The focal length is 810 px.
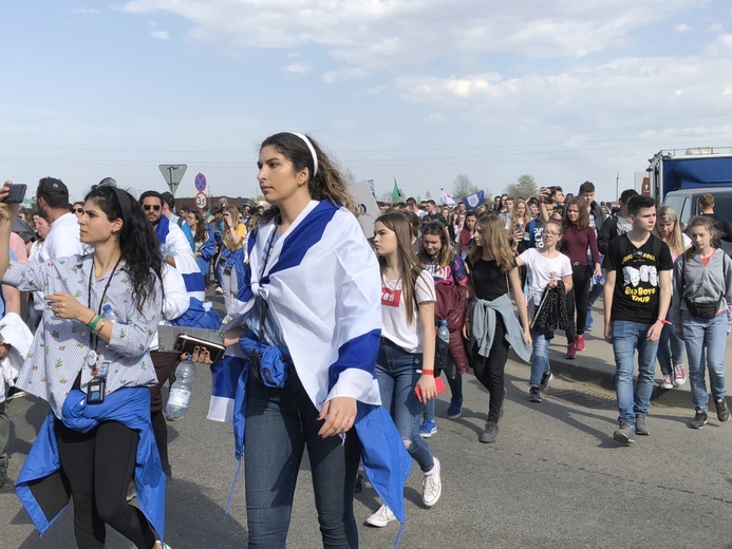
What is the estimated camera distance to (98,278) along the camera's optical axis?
11.5ft

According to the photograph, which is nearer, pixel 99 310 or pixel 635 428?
pixel 99 310

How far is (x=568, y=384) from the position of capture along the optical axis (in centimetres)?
870

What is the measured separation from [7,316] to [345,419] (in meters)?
2.75

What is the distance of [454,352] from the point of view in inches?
242

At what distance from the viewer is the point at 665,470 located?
556cm

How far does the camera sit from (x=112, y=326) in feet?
10.9

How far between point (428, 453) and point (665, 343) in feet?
12.5

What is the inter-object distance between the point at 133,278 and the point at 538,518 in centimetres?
268

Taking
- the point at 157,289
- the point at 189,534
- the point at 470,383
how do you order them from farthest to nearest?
the point at 470,383
the point at 189,534
the point at 157,289

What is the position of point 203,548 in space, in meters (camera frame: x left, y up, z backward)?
(0.86, -1.46, -4.29)

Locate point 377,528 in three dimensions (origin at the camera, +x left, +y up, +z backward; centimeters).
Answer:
(-7, -145, -459)

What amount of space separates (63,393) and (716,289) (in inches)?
208

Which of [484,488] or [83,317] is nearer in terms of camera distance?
[83,317]

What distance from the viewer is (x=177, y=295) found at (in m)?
3.84

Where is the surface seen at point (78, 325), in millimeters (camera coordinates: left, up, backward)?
(1215, -217, -3408)

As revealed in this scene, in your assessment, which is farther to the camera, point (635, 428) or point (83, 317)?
point (635, 428)

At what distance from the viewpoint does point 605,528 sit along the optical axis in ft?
14.8

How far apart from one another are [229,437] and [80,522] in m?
2.95

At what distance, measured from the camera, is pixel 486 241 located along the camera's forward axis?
21.0 feet

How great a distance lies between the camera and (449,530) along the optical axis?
14.9 ft

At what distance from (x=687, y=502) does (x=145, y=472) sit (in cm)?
330

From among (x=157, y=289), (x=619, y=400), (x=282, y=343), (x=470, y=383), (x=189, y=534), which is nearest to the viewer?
(x=282, y=343)
